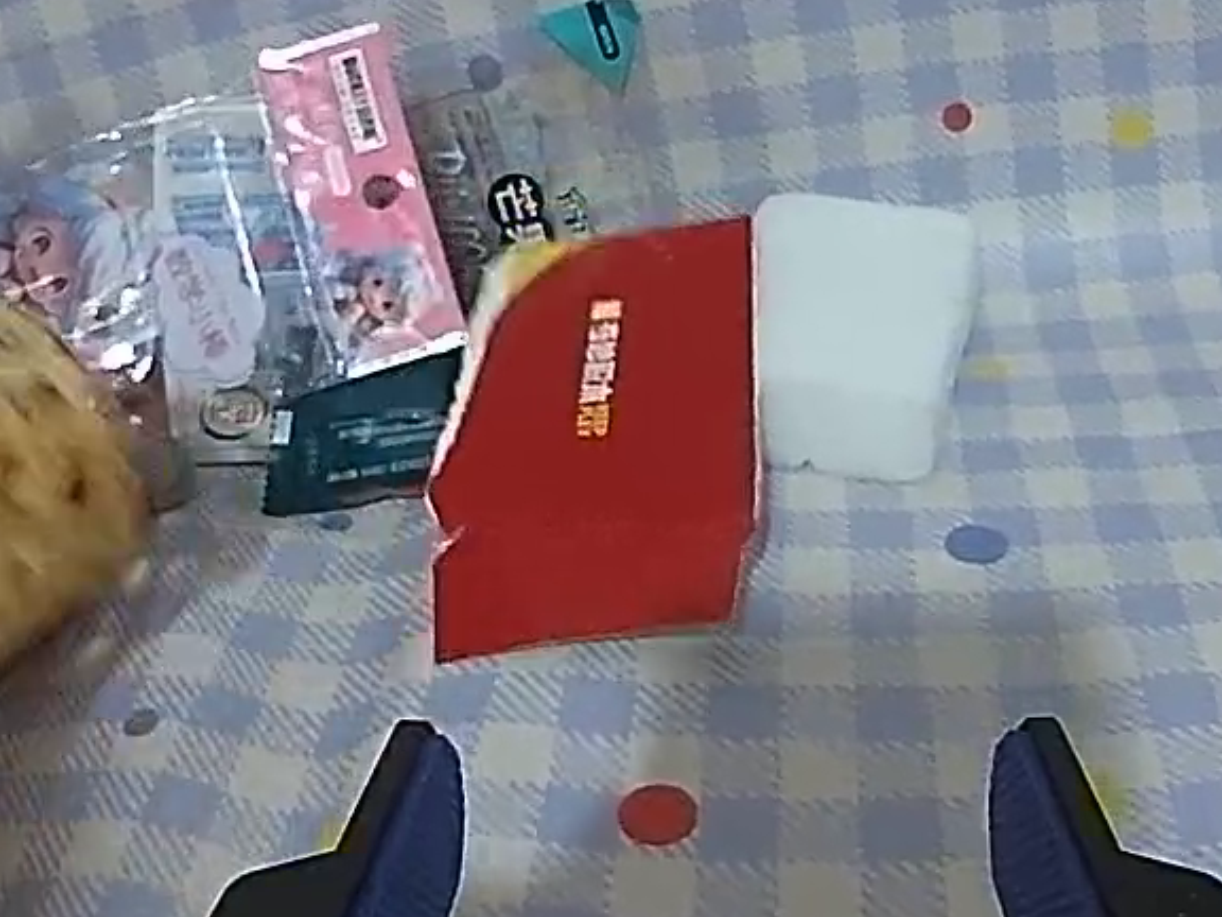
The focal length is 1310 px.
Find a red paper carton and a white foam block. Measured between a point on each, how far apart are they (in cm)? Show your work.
Red paper carton: pixel (595, 493), depth ≈ 28.9 cm
White foam block: pixel (866, 293), depth ≈ 35.4 cm
Gap in the image plane ≈ 8.5 cm
Depth gap = 35.4 - 28.9 = 6.5 cm
Total distance = √(gap in the image plane² + depth gap²) = √(8.5² + 6.5²) = 10.7 cm
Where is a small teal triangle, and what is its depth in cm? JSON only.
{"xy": [595, 35], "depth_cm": 38.2}
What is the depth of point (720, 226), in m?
0.365
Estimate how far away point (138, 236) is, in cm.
33.9
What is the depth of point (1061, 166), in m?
0.398
